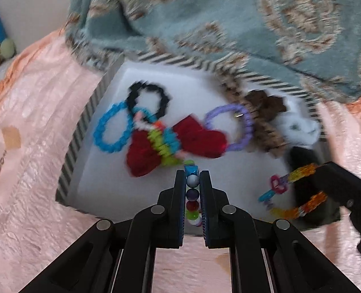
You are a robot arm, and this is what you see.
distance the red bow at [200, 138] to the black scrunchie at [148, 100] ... 4 inches.
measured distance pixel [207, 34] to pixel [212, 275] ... 14 inches.
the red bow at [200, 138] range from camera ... 7 inches.
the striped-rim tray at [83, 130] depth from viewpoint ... 7 inches.
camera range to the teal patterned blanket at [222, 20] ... 10 inches.
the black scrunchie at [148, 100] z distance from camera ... 9 inches.
